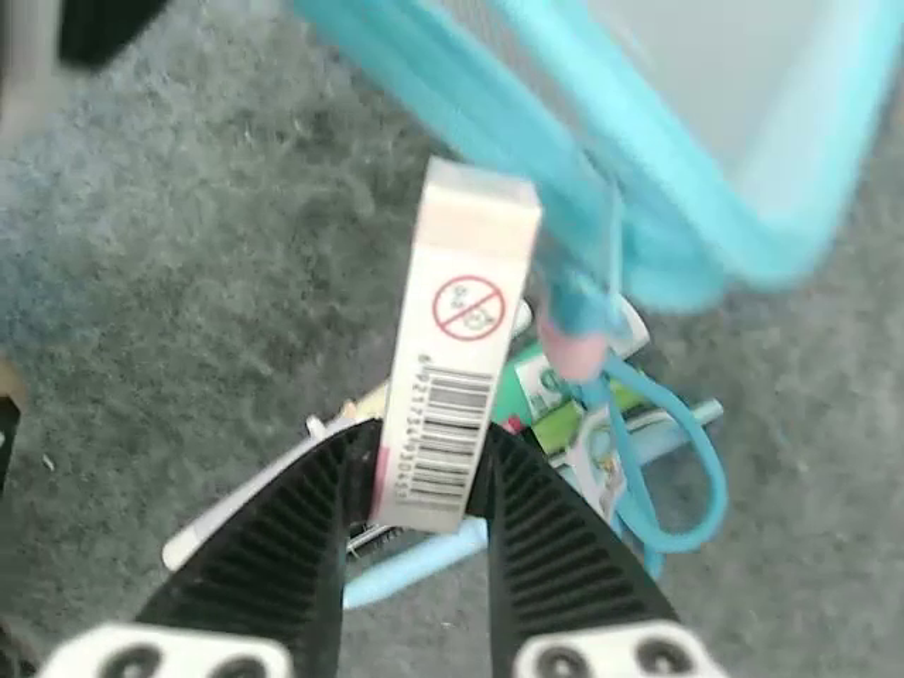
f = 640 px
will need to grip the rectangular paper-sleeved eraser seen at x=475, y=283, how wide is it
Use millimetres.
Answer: 18 millimetres
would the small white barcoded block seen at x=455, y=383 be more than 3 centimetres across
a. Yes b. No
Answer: b
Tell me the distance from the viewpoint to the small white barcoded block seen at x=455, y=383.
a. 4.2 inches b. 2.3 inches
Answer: a
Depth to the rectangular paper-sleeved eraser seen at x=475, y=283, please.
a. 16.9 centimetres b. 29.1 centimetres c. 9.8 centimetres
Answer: c
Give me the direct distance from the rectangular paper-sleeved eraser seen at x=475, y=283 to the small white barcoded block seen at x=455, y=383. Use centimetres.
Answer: 1.9 centimetres
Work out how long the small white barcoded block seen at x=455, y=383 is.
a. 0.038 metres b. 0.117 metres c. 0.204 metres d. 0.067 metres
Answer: d
